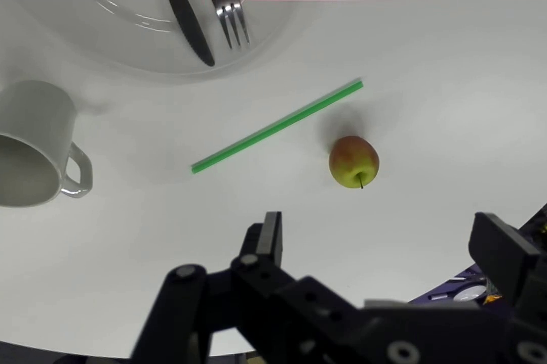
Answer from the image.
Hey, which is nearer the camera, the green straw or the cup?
The cup

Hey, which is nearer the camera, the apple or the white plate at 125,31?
The white plate

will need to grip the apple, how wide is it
64 mm

